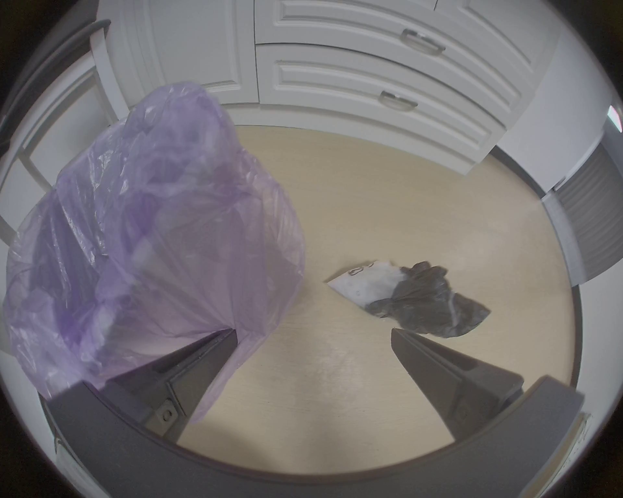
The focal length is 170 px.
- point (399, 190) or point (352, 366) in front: point (352, 366)
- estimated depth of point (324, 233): 32.7 cm
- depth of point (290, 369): 22.5 cm
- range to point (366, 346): 24.8 cm
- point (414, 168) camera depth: 45.9 cm
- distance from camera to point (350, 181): 39.5 cm
